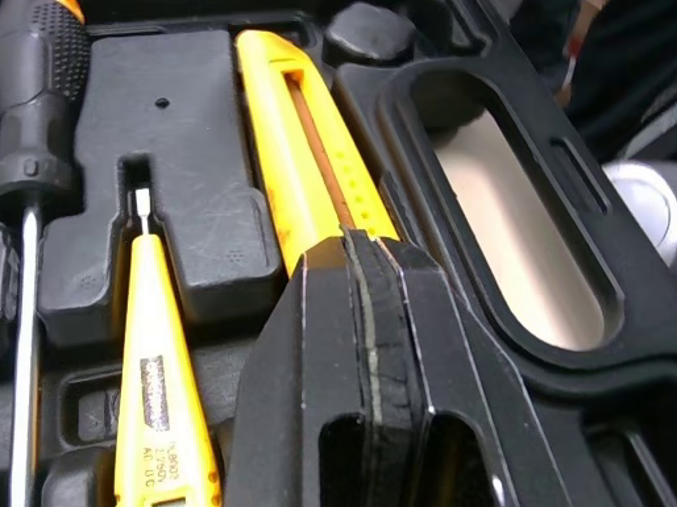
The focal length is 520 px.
Measured from the camera, the closer of the surface at [40, 83] and the surface at [174, 495] is the surface at [174, 495].
Between the surface at [199, 74] and the surface at [92, 213], the one that comes first in depth is the surface at [92, 213].
The surface at [190, 224] has a depth from the camera of 4.0 in.
The surface at [275, 148] appears at a camera distance of 4.5 in.
The range from the camera to the surface at [437, 48] is 6.4 in.
Measured in 3D, the distance from the surface at [437, 48] to the surface at [275, 148] is 3.1 in.
